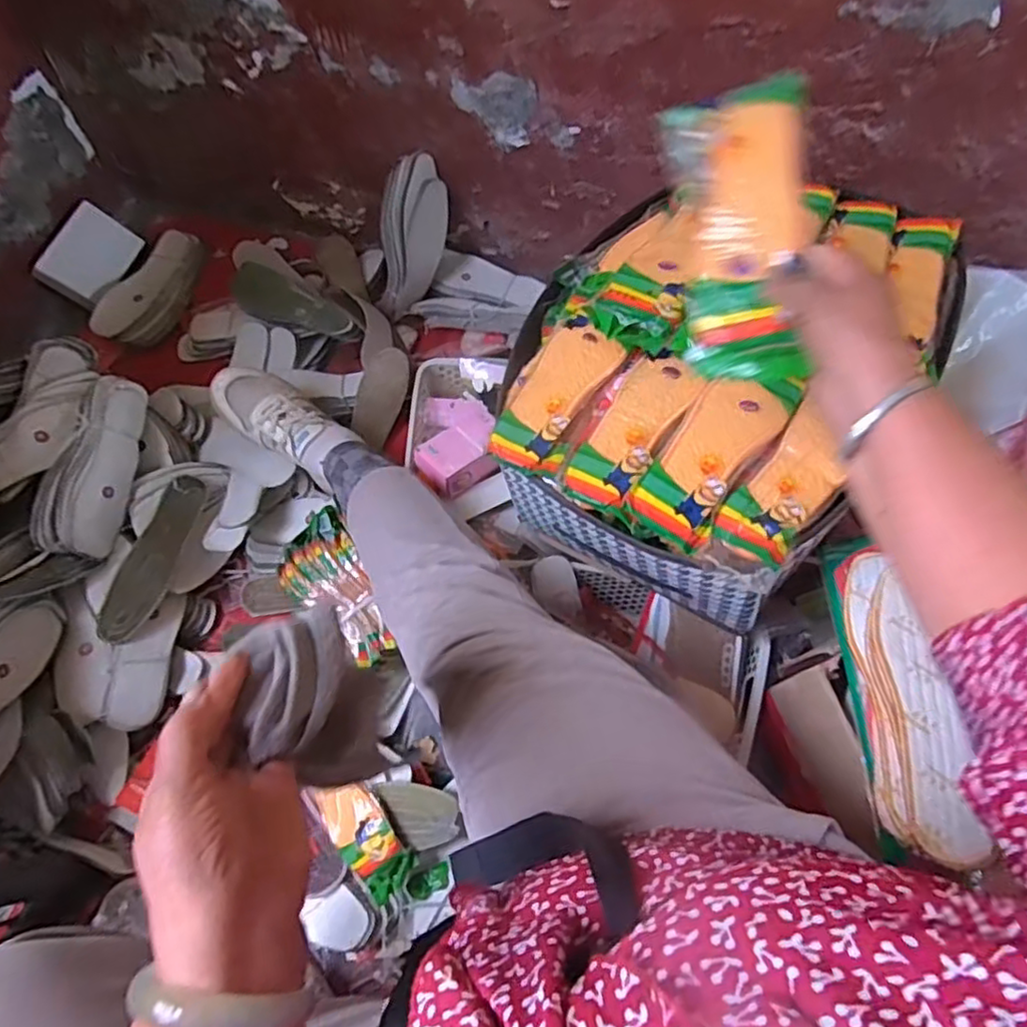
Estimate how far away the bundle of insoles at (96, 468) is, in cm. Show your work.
Endpoints: (111, 376), (68, 554)
Actual size ≈ 23.8 cm
Size in the image = √((111 − 68)² + (554 − 376)²) = 183 px
Focal length ≈ 660 px
Depth = focal length × actual size / size in the image = 660 × 23.8 / 183 = 85.8 cm
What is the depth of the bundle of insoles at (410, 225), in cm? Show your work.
Endpoints: (410, 154), (408, 312)
Actual size ≈ 24.1 cm
Size in the image = √((410 − 408)² + (312 − 154)²) = 158 px
Depth = focal length × actual size / size in the image = 660 × 24.1 / 158 = 100.7 cm
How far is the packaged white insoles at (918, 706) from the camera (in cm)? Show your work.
Endpoints: (865, 541), (939, 865)
Actual size ≈ 26.7 cm
Size in the image = √((939 − 865)² + (865 − 541)²) = 332 px
Depth = focal length × actual size / size in the image = 660 × 26.7 / 332 = 53.1 cm
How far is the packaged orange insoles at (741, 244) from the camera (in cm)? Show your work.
Endpoints: (747, 85), (763, 384)
Actual size ≈ 20.4 cm
Size in the image = √((763 − 747)² + (384 − 85)²) = 299 px
Depth = focal length × actual size / size in the image = 660 × 20.4 / 299 = 45.0 cm
